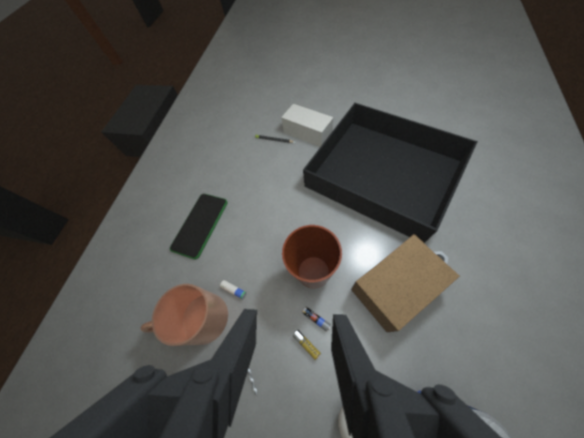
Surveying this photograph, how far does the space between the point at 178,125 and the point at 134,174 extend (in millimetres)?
187

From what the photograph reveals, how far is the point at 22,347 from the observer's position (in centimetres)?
112.1

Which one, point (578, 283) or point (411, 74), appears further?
point (411, 74)

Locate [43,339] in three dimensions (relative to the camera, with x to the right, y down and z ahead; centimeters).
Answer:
(-46.1, 22.6, 43.4)

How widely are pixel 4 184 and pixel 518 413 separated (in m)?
2.737

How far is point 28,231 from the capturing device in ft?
4.133

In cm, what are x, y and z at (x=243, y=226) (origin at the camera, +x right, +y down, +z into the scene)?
(-10.4, 1.7, 50.0)

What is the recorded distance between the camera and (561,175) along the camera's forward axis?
0.477 meters

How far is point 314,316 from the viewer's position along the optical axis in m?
0.391

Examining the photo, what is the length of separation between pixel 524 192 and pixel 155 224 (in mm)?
770

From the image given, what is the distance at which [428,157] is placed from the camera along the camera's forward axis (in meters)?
0.528

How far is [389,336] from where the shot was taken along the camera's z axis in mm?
379

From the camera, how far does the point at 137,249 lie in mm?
501

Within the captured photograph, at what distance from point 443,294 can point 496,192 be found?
9.79 inches

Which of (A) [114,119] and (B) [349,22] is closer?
(B) [349,22]

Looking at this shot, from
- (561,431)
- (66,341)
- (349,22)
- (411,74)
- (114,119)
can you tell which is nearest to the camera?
(561,431)

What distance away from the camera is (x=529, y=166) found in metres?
0.495

